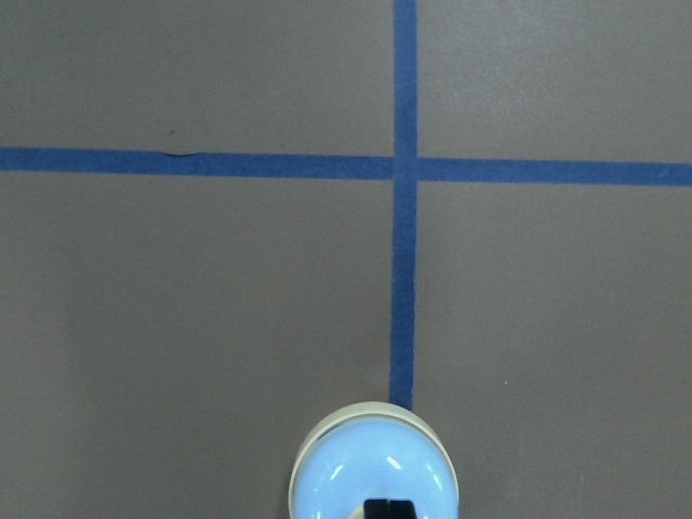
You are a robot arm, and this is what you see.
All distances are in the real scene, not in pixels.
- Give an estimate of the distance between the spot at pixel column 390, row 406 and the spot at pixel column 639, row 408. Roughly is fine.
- 10 cm
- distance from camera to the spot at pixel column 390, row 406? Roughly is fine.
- 20 cm
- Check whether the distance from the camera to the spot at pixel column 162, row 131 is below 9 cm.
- no
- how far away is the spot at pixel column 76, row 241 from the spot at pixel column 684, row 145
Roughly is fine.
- 26 cm
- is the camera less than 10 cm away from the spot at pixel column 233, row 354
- no
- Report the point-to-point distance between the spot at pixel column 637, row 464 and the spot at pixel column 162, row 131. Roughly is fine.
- 24 cm
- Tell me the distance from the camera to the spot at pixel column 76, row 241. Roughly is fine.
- 20 cm
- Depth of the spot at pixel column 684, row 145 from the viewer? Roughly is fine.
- 21 cm
